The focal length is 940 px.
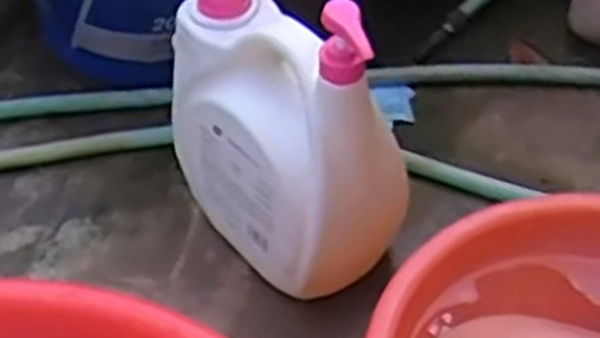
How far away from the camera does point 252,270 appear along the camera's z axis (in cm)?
92.6

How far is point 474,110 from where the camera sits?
1063 mm

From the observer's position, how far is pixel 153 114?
1032 mm

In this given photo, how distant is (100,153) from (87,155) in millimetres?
14

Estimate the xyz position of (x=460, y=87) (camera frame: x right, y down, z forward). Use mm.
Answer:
(181, -91, 1077)

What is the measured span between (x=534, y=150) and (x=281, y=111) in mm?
364

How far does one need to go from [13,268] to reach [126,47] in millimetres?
286

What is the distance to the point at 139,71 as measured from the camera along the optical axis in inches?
42.87

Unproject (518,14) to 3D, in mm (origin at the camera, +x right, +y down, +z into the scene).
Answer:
(258, -181, 1131)

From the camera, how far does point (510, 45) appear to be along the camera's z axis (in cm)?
111.1

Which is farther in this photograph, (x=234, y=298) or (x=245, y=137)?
(x=234, y=298)

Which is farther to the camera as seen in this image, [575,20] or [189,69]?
[575,20]

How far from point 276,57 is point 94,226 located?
31.4 cm

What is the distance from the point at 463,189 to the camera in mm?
984

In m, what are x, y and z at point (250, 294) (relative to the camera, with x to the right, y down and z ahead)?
(-0.049, 0.124, 0.921)

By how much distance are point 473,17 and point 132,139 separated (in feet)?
1.408

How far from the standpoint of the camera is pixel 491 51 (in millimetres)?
1110

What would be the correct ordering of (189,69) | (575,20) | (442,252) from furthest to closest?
(575,20), (189,69), (442,252)

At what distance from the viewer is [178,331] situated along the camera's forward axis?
0.666m

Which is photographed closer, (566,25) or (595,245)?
(595,245)

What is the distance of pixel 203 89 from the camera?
33.70 inches

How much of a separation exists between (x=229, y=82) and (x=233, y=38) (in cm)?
3.8

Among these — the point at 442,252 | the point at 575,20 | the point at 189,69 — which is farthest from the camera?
the point at 575,20
